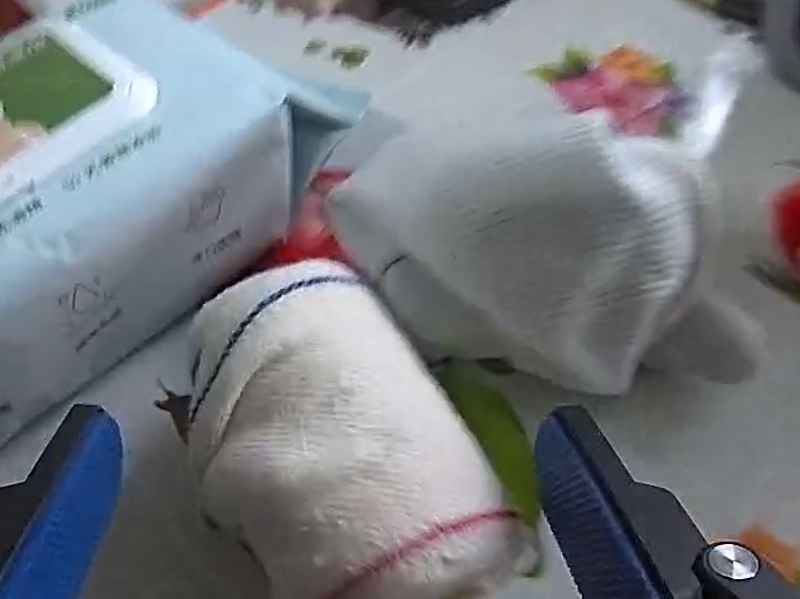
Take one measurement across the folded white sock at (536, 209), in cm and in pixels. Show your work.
Actual size ≈ 5.5 cm
Endpoints: (526, 115), (555, 382)
Size in the image = √((555 − 526)² + (382 − 115)²) = 269 px
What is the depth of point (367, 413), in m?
0.117
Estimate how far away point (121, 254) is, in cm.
14.9
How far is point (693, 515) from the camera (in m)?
0.132
